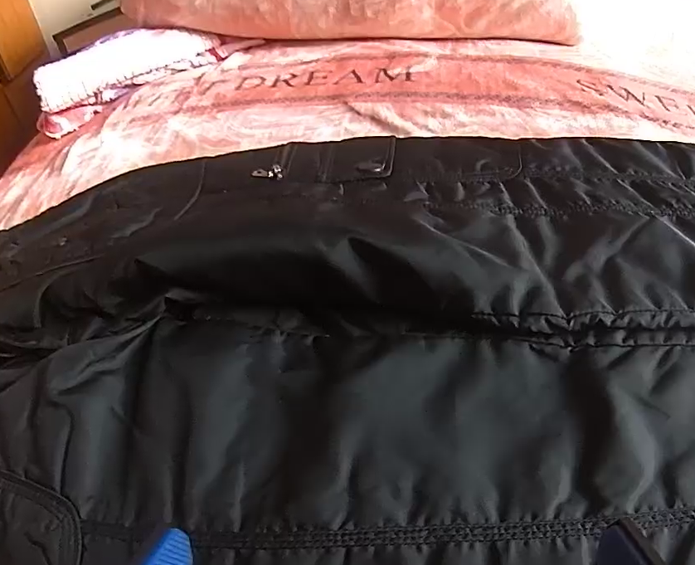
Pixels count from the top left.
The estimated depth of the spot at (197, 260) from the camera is 0.28 meters.
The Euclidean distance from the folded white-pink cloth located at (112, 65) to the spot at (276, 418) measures 0.63 meters.
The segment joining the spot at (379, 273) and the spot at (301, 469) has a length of 0.11 meters.
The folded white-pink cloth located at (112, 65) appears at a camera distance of 0.64 meters.
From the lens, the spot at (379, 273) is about 0.26 meters away.
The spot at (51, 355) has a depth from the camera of 0.27 meters.
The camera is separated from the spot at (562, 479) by 0.20 meters.
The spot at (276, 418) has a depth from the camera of 0.24 meters.
